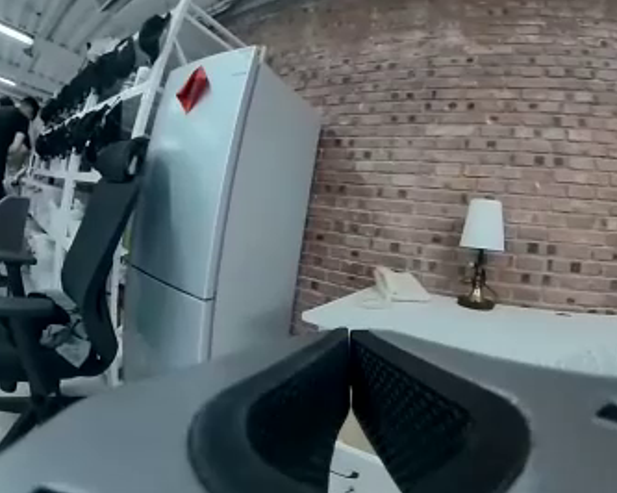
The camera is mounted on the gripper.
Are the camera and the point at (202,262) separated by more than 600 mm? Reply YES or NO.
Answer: YES
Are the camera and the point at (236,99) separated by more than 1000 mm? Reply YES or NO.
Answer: NO
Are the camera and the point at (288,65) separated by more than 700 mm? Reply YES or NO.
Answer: YES
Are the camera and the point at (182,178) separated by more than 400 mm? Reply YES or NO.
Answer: YES
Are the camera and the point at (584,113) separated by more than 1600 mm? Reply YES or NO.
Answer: NO
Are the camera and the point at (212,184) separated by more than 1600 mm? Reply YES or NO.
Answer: NO
